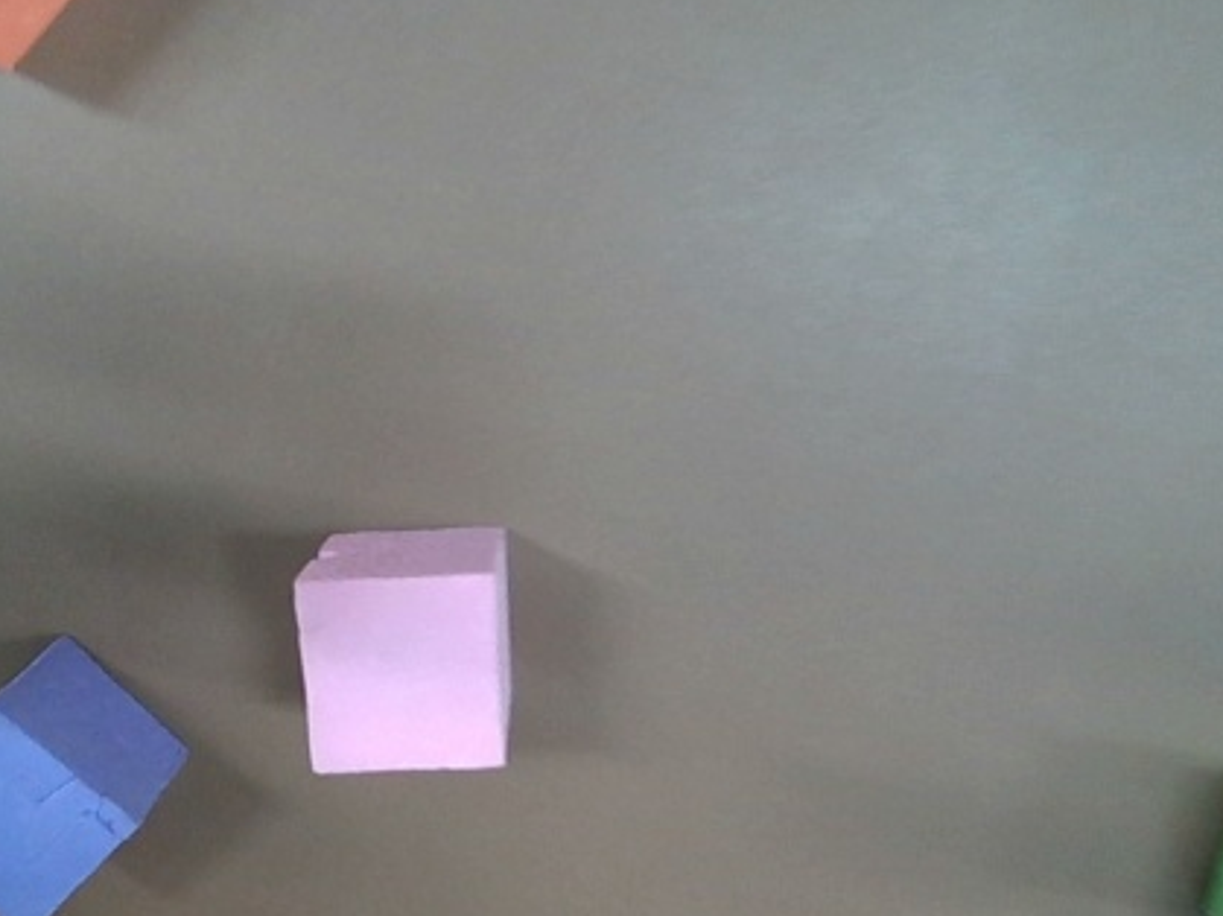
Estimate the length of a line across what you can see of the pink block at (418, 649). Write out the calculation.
True span ≈ 6.2 cm
Edges: (300, 654), (507, 647)
Span in the image = √((507 − 300)² + (654 − 647)²) = 207 px
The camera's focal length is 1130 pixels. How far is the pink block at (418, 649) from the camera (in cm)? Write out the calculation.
Distance from the camera = focal length × true span ÷ span in the image = 1130 × 6.2 ÷ 207 = 33.8 cm
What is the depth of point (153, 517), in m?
0.390
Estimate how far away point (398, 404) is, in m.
0.375
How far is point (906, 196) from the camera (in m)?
0.349
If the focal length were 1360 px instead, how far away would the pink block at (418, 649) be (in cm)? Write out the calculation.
Distance from the camera = focal length × true span ÷ span in the image = 1360 × 6.2 ÷ 207 = 40.7 cm
